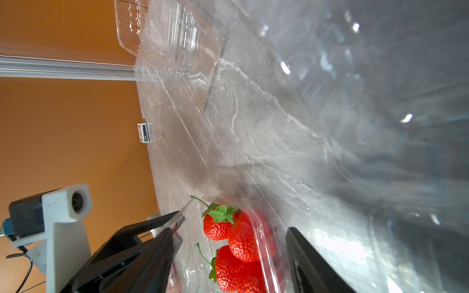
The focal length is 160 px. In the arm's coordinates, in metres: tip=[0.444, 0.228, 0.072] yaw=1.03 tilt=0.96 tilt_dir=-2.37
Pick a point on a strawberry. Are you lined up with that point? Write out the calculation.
Strawberry: at (220, 216)
Spot straight below the gripper: (292, 201)
Error right in the picture ~ -0.059 m
Error up in the picture ~ -0.036 m
Picture right, in the arm's axes = (cos(yaw), sin(yaw)) = (cos(1.03), sin(1.03)) = (0.515, 0.857)
Picture up, in the arm's axes = (-sin(yaw), cos(yaw)) = (-0.857, 0.515)
Move = error right * picture right + error up * picture up = -0.059 * (0.515, 0.857) + (-0.036) * (-0.857, 0.515) = (0.000, -0.069) m
Target = tip + move = (0.444, 0.228) + (0.000, -0.069) = (0.444, 0.159) m
Distance to move = sqrt(0.000**2 + (-0.069)**2) = 0.069 m
Lined up (within 0.02 m)? 0.069 >= 0.02, so no
